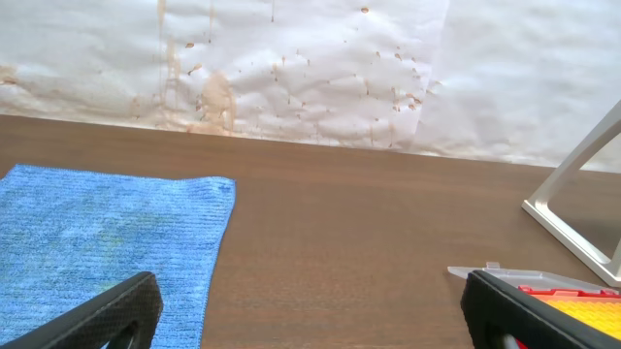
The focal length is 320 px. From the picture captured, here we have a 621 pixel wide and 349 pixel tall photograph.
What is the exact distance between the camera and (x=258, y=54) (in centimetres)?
55.4

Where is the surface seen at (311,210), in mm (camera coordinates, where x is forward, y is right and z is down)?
(432, 11, 48)

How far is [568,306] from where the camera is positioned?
0.263 metres

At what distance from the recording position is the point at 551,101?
623 mm

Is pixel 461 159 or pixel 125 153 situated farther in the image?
pixel 461 159

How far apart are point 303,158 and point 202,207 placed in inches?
8.64

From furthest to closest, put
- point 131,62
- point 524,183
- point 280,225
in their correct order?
point 524,183
point 131,62
point 280,225

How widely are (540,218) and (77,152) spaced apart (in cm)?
72.0

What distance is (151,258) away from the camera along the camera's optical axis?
31.8 cm

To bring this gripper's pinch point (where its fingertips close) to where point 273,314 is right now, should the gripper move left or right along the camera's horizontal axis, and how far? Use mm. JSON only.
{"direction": "left", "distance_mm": 28}

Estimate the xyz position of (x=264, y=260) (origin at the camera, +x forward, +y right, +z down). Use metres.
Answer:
(0.340, -0.042, 0.092)

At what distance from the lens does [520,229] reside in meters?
0.455

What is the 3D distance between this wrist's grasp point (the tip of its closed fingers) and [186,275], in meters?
0.245

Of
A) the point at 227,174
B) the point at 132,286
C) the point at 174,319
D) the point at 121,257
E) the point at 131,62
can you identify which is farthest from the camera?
the point at 131,62

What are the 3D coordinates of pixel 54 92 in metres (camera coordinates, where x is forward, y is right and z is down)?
(0.563, -0.450, -0.150)

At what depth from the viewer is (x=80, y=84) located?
559 millimetres

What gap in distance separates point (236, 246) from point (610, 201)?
67.6 cm

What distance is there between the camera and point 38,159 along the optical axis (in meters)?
0.455

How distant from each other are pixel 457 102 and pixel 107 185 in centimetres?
61.4

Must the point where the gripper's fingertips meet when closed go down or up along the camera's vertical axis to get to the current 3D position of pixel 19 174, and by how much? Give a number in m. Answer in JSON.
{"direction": "up", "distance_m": 0.038}

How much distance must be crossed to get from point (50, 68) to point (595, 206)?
98.3 centimetres

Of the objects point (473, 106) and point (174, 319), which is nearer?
point (174, 319)

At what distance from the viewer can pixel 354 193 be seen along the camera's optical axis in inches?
19.10

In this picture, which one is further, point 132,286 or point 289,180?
point 289,180

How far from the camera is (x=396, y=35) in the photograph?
0.551 meters

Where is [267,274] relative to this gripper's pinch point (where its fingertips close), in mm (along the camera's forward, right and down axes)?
(227, -38, 66)

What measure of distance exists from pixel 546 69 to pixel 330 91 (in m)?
0.416
